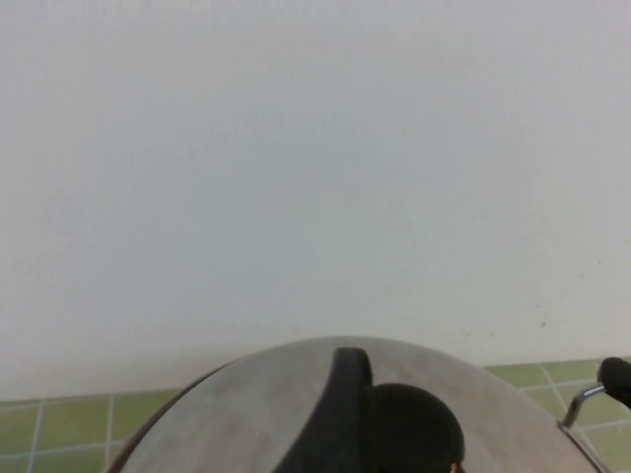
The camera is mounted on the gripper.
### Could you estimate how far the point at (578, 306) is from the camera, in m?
0.488 m.

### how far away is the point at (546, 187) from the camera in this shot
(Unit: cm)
41.4 cm.

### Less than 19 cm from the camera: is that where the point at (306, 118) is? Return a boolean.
False

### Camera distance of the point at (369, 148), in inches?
14.7 in.

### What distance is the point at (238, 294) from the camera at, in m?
0.427 m.

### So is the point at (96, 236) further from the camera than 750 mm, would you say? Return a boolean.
False

